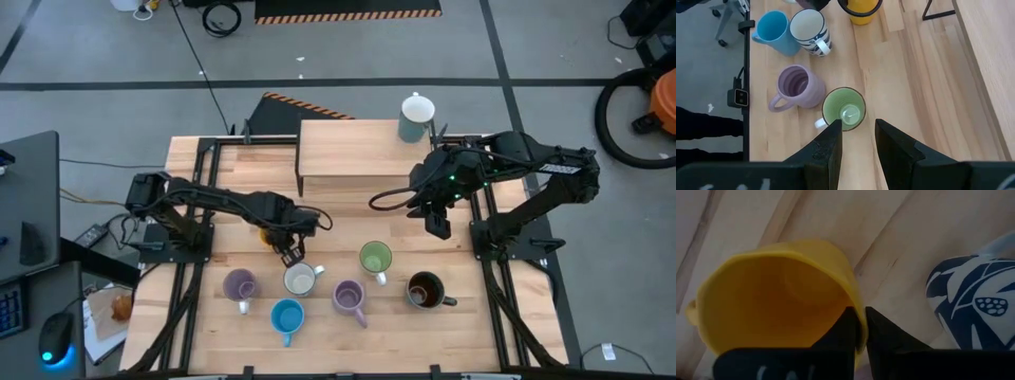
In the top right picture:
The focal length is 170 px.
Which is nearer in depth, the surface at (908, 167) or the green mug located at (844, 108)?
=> surface at (908, 167)
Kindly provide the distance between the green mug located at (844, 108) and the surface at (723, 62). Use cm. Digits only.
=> 167.7
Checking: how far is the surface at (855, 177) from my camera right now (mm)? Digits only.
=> 402
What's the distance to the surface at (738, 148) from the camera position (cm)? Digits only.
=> 137.7
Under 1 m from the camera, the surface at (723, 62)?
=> no
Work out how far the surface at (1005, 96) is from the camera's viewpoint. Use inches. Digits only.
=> 9.9
